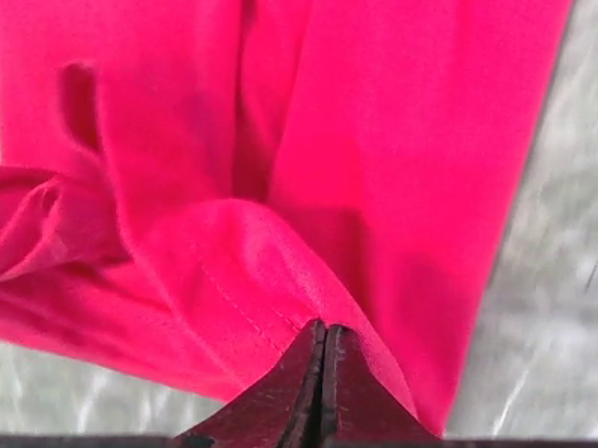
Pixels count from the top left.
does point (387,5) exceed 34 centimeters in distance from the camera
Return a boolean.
False
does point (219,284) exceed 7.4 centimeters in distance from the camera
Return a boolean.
True
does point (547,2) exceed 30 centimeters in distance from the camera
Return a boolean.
False
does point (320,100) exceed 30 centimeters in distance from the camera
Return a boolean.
False
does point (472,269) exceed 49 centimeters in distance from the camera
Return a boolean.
False
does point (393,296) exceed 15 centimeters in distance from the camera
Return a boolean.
True
